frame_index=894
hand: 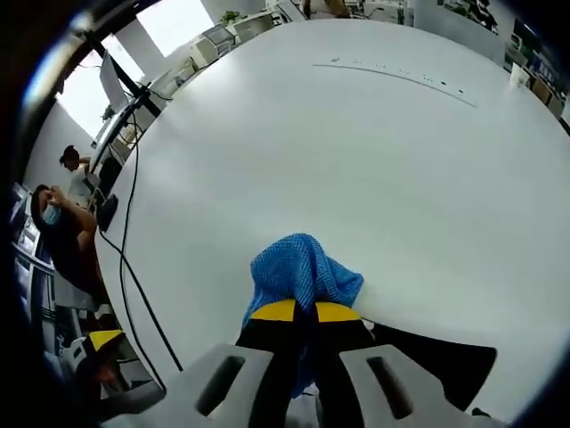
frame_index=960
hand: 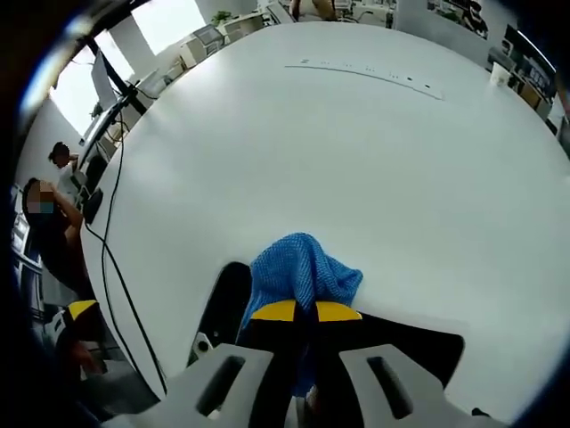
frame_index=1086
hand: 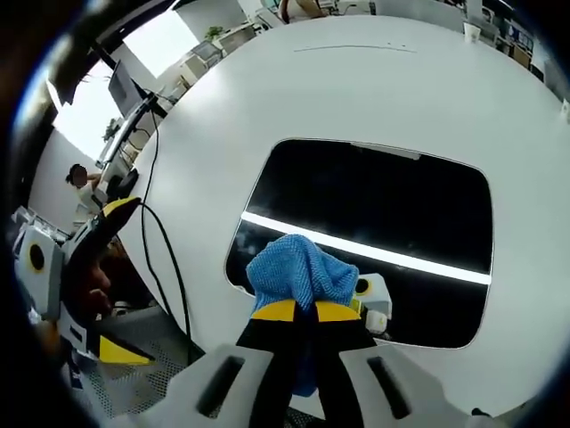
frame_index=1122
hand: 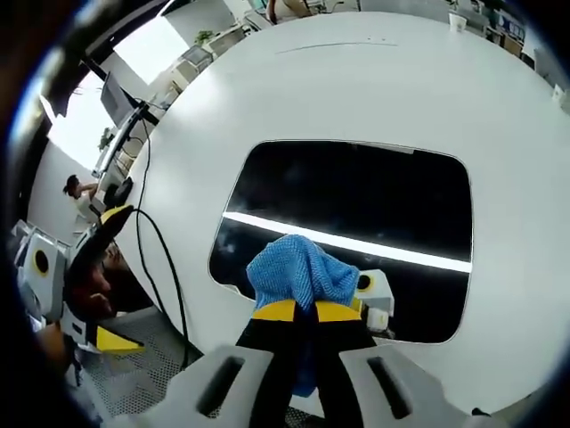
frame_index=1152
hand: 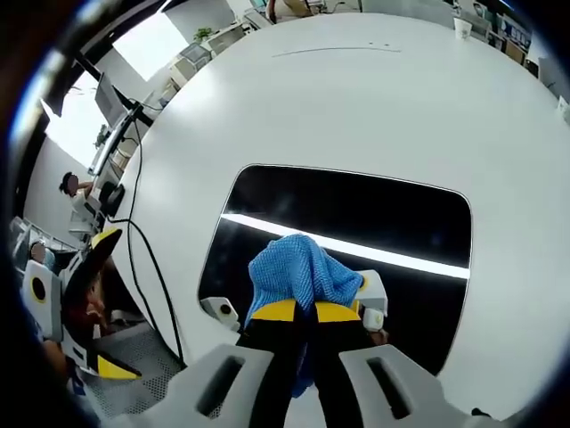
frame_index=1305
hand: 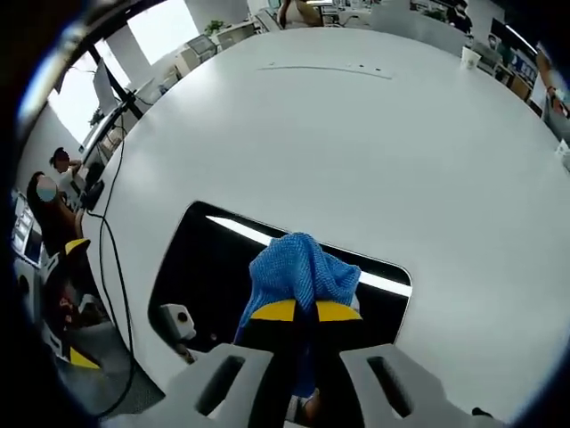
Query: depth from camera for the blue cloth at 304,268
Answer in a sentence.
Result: That's 10.9 cm.
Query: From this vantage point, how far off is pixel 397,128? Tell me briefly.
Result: 18.8 cm from the camera.
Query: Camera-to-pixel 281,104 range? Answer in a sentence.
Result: Pixel 281,104 sits about 24.2 cm away.
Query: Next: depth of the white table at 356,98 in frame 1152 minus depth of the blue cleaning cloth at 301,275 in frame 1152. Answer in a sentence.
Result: It's 8.4 cm farther away.
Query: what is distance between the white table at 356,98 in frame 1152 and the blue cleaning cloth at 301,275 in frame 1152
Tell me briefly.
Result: Best guess: 21.3 cm.
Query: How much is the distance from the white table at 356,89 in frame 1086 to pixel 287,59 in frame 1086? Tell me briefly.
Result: Close to 24.9 cm.
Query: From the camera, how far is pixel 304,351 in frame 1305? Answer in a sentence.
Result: Pixel 304,351 in frame 1305 sits about 8.9 cm away.
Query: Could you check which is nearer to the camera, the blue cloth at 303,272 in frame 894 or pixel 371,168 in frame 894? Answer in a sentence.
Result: It looks like the blue cloth at 303,272 in frame 894 is nearer.
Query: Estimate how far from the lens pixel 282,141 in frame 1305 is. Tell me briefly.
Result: Close to 20.4 cm.
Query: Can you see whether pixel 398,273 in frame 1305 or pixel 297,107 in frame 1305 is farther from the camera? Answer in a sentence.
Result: It's pixel 297,107 in frame 1305.
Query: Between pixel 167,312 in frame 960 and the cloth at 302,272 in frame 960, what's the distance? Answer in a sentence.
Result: The distance is about 16.0 cm.
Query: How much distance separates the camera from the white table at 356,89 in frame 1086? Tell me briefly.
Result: Estimated at 20.3 cm.
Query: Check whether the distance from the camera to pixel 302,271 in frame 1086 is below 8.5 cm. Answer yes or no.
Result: no
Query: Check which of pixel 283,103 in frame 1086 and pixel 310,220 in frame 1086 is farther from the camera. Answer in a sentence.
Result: I'd go with pixel 283,103 in frame 1086.
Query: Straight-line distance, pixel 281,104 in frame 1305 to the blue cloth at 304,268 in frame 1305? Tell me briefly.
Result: About 23.9 cm.
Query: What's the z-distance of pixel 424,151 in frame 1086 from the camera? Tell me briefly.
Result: Depth: 14.1 cm.
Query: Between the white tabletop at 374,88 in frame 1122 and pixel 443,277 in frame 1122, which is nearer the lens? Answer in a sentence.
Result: Pixel 443,277 in frame 1122 is nearer the lens.
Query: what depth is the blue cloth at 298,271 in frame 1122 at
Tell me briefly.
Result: About 10.8 cm.
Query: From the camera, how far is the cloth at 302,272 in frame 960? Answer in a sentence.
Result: The depth is 11.0 cm.
